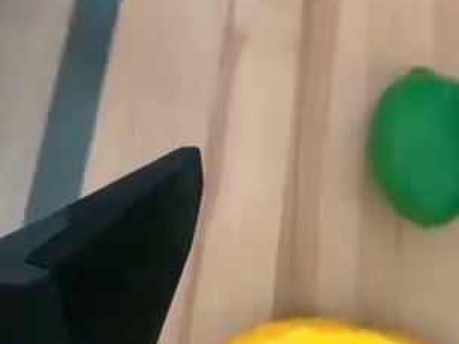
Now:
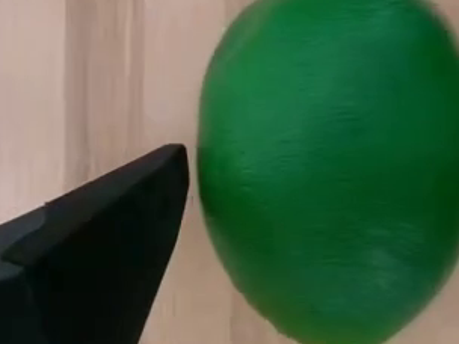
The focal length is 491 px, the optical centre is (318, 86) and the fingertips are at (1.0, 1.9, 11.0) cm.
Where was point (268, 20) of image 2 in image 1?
[399, 94]
